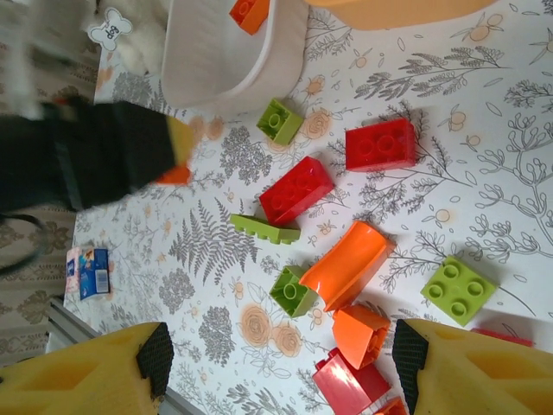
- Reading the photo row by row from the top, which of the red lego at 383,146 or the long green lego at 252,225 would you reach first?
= the red lego
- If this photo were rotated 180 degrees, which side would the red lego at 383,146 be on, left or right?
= left
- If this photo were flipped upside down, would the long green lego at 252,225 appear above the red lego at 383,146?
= yes
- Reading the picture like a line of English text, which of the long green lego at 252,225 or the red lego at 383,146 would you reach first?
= the long green lego
